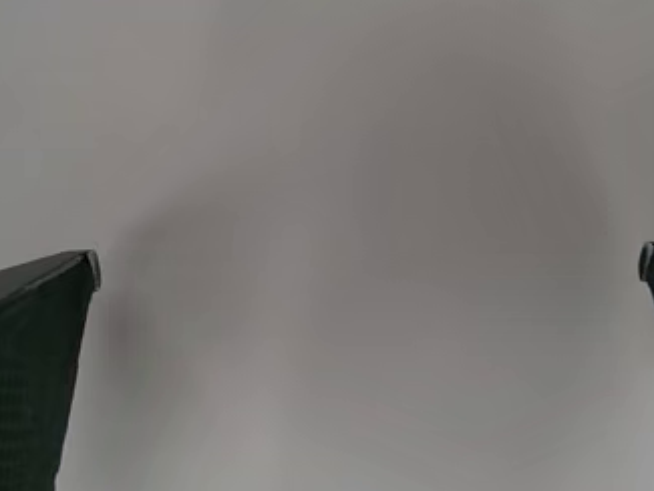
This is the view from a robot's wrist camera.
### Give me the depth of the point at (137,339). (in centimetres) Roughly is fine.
11 cm.

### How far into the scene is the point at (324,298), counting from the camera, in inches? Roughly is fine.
Around 4 in.

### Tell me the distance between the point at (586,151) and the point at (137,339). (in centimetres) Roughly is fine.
Estimated: 7 cm.

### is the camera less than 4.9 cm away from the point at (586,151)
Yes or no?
no

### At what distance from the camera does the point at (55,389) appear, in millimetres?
86 mm or so.

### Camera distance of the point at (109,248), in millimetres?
The point at (109,248) sits about 108 mm away.

